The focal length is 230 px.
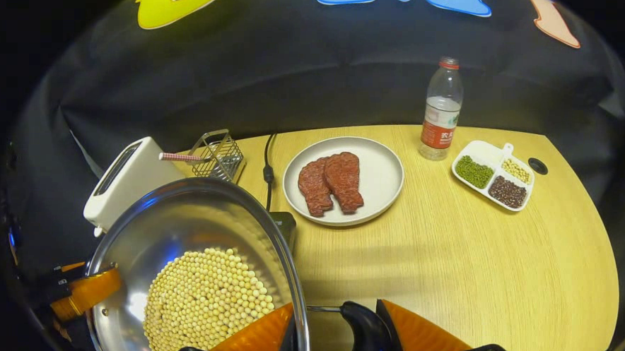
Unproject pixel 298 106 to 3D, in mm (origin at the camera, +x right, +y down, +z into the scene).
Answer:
(-36, -184, 509)

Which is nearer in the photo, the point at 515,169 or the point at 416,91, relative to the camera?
the point at 515,169

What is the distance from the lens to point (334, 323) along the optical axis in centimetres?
22.1

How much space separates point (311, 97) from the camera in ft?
1.60

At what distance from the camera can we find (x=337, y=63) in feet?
1.36

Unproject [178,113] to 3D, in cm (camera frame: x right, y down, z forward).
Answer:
(-34.7, -19.7, 49.9)

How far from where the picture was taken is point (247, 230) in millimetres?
171

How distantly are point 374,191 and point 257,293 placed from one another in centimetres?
26.9

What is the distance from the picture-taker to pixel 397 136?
479mm

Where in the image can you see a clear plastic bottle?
[439,111]

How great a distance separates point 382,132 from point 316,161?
0.615ft

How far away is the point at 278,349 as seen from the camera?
69 mm

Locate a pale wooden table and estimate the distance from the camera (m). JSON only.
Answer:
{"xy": [483, 270], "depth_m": 0.218}

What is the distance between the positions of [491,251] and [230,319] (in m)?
0.34

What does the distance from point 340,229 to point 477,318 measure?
9.88 inches

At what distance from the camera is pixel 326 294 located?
257mm

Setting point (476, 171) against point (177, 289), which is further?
point (476, 171)

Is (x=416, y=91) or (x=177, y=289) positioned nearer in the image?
(x=177, y=289)

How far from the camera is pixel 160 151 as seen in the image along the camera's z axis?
39.4cm
